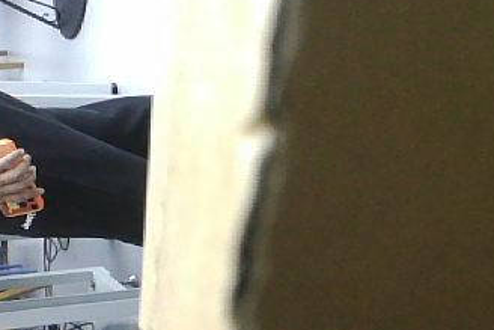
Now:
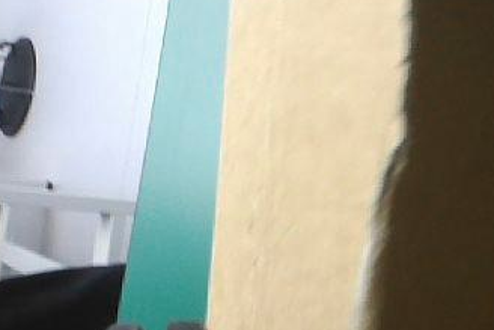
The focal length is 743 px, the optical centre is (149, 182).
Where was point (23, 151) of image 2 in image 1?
[85, 53]
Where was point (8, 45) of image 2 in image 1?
out of view
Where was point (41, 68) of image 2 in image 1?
out of view
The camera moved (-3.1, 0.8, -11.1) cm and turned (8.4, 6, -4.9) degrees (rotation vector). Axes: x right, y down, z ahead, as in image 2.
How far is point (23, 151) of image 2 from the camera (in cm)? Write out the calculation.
In image 1: (85, 53)
Lens distortion: small
With the camera's turn undone = (85, 53) rotated by (-8.4, -6, 4.9) degrees = (14, 154)
Disparity in x = 14 - 23 = -9 px, too small to triangulate
Estimated depth: about 391.6 cm
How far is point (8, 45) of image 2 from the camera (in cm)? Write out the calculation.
In image 1: out of view, so can't triangulate
Estimated depth: about 418.0 cm
